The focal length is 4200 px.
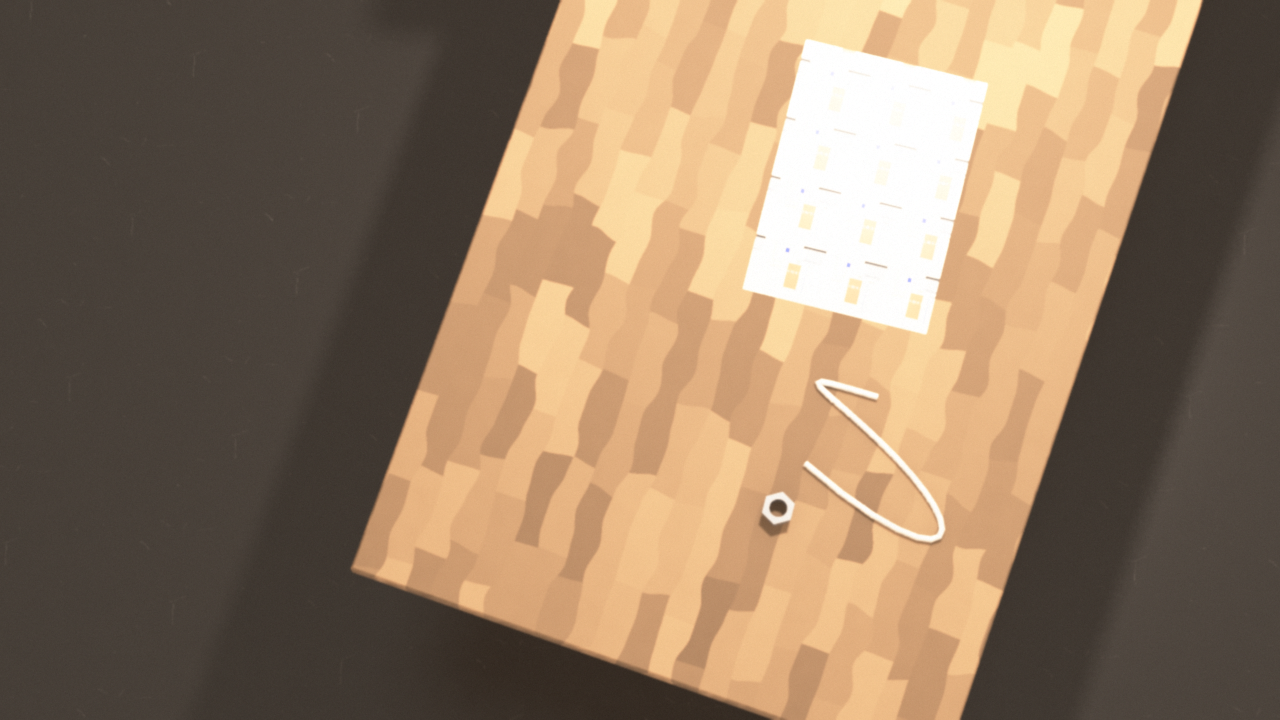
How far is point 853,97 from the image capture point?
15.509 ft

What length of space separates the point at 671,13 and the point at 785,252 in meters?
0.30

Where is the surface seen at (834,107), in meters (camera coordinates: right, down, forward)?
(0.219, -0.284, 4.725)

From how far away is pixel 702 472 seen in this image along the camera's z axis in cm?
464.4

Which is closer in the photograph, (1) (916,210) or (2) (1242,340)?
(1) (916,210)

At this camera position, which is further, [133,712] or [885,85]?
[133,712]

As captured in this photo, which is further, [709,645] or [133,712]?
[133,712]

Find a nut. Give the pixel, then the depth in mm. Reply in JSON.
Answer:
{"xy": [782, 499], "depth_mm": 4620}

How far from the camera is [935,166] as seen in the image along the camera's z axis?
15.458ft

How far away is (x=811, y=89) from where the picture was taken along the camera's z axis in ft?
15.52

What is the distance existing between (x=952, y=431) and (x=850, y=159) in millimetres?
329

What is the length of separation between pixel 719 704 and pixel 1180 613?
590 millimetres

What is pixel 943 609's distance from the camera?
461.4 centimetres

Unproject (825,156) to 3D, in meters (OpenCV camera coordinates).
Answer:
(0.208, -0.229, 4.714)

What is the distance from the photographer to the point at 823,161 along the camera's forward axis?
4713 mm

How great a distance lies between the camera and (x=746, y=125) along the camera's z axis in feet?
15.49

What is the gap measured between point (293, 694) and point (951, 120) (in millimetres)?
1167

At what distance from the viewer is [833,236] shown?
4.70 metres
